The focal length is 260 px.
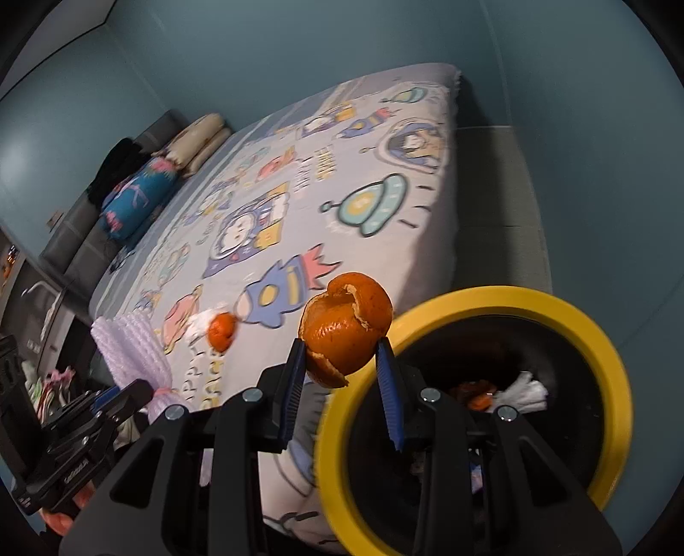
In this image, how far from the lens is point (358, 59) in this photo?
3.803ft

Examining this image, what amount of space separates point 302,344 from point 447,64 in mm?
1580

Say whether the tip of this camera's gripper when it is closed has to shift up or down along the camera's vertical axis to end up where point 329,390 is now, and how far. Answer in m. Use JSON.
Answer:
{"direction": "down", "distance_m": 0.095}

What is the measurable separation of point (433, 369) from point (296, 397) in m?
0.21

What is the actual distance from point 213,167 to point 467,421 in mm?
1646

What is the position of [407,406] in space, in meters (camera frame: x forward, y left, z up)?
(0.076, -0.021, -0.042)

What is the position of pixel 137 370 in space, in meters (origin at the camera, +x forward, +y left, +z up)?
(0.143, 0.153, -0.069)

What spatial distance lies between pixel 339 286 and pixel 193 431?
0.305ft

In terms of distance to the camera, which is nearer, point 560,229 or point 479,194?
point 560,229

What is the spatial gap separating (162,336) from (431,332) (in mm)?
618

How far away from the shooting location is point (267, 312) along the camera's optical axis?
415 mm

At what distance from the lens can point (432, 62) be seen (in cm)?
101.9

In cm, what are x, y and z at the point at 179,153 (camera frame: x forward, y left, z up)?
(146.1, 115.8, 89.1)

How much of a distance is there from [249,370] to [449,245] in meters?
0.41

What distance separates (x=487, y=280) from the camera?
0.76 m

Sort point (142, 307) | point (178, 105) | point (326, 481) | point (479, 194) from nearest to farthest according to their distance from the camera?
point (326, 481) → point (142, 307) → point (479, 194) → point (178, 105)

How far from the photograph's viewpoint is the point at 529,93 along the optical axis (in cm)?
57.1

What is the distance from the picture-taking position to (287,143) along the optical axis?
0.90 metres

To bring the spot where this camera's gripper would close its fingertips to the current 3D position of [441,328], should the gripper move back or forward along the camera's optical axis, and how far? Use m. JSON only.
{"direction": "forward", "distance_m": 0.097}

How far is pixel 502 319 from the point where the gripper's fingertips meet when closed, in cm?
16.5

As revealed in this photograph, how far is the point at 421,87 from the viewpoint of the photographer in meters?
0.74

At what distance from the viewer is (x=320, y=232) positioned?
0.47 metres

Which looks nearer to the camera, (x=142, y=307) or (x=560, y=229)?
(x=560, y=229)

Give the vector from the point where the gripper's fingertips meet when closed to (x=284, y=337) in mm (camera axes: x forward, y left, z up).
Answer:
(238, 84, -49)

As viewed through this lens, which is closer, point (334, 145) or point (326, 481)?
point (326, 481)

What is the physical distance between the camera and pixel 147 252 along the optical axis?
1056 millimetres

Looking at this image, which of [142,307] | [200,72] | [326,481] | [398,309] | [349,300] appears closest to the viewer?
[349,300]
